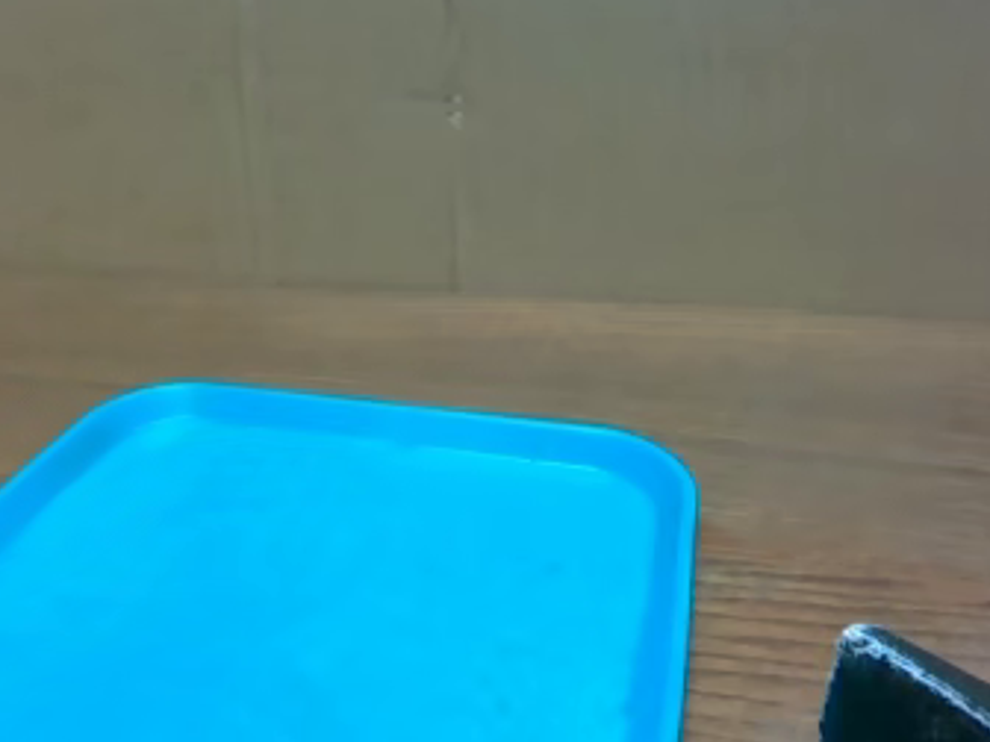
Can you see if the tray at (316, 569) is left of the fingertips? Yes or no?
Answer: Yes
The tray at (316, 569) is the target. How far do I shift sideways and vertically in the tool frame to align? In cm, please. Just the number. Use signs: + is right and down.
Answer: -2.0, 18.1
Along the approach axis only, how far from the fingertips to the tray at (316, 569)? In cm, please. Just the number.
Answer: 24.2
